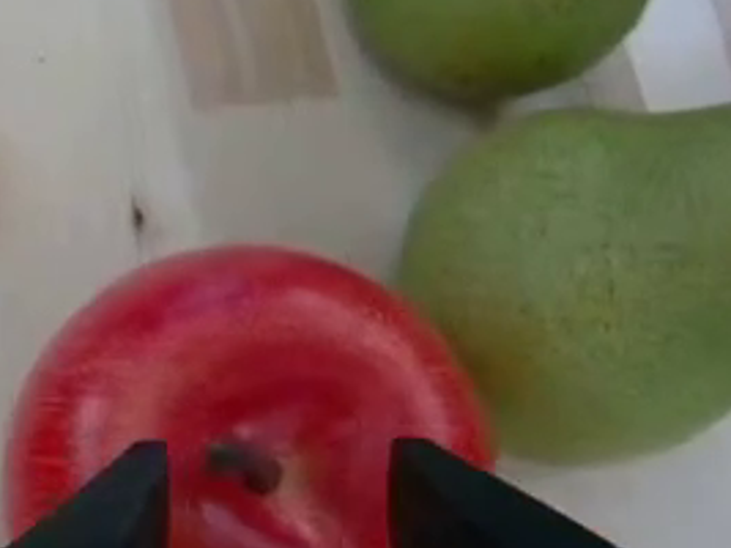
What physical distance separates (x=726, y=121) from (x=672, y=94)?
0.11 m

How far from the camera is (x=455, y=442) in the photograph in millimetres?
129

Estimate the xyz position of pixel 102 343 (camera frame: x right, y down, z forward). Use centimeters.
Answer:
(-3.7, 1.0, 11.9)

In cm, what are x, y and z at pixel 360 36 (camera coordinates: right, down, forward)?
(-0.3, -6.0, 23.4)

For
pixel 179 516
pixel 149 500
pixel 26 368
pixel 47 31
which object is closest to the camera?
pixel 149 500

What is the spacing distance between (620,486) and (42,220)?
15.0cm

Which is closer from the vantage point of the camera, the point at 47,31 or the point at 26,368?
the point at 26,368

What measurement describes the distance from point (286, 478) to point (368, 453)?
0.040 ft

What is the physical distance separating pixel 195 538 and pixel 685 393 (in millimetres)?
100

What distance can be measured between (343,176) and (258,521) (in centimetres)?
11.9

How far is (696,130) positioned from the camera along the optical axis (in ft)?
0.54

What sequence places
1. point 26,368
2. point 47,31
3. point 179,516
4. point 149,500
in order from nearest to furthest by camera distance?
1. point 149,500
2. point 179,516
3. point 26,368
4. point 47,31

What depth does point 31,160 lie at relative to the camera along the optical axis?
0.19 m

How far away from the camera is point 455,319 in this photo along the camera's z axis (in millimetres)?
176

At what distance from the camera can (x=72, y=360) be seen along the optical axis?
11.8 cm

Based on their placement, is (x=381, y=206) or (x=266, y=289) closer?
(x=266, y=289)

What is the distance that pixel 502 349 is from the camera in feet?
0.56

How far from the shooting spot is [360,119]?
227 mm

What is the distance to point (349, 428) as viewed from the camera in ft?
0.41

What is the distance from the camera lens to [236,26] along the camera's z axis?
222mm

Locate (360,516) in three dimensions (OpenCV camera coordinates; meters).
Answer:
(-0.001, 0.033, 0.121)

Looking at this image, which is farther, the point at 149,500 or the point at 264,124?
the point at 264,124
